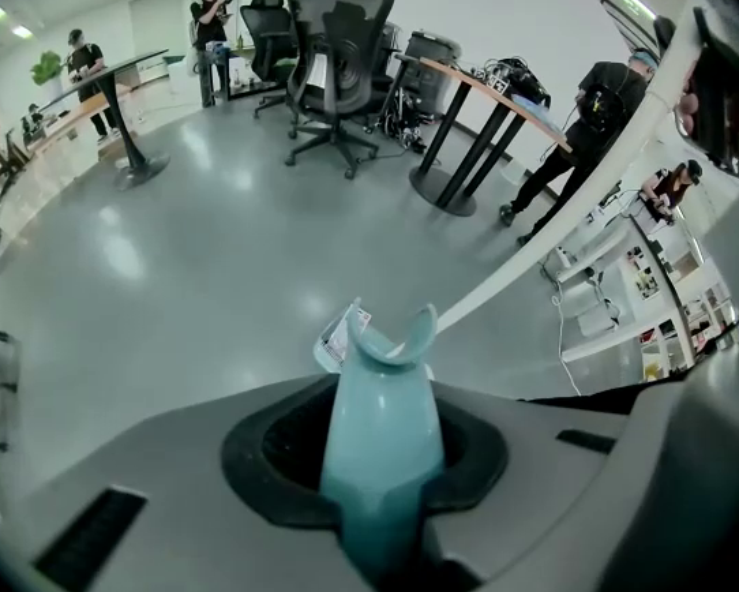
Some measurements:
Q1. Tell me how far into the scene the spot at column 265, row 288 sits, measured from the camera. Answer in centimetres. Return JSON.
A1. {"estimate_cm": 77.6}

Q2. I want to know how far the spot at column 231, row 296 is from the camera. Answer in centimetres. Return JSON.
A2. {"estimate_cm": 72.1}

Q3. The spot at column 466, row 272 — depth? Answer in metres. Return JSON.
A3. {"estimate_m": 1.117}

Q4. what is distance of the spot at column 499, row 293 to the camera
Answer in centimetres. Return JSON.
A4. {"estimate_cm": 112.1}

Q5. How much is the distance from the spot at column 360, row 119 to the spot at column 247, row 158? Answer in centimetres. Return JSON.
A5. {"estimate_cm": 125.3}

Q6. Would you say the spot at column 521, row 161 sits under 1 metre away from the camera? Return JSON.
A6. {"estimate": false}

